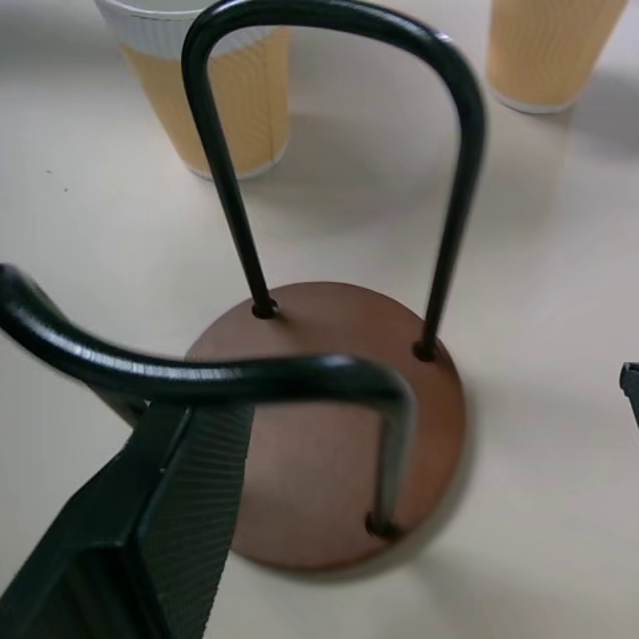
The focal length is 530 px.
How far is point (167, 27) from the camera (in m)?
0.173
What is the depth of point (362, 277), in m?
0.221
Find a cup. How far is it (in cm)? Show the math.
Pixel: (546, 43)
Endpoints: (487, 56), (598, 56)
Size in pixels = 598 - 487 = 111 px
Physical size ≈ 5.3 cm
Distance from the camera = focal length * physical size / size in pixels = 530 * 5.3 / 111 = 25.3 cm
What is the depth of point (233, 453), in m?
0.083
